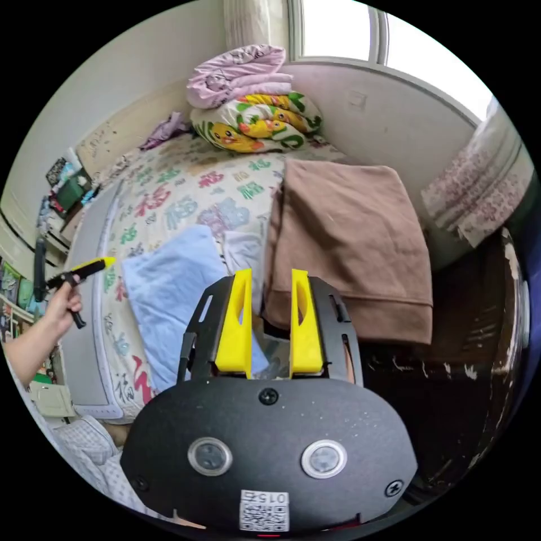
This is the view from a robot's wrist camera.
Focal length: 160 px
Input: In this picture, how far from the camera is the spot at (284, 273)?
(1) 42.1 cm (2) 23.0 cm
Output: 2
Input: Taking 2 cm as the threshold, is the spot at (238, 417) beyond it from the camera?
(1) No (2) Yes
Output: 2
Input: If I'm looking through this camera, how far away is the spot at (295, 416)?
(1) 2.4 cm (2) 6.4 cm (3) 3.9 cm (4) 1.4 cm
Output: 3
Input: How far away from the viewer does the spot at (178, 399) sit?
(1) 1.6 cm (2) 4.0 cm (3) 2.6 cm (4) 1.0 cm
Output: 2
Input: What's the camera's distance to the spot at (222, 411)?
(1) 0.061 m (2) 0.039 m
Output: 2
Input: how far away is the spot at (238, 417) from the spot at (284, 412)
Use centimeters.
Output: 1.5 cm.
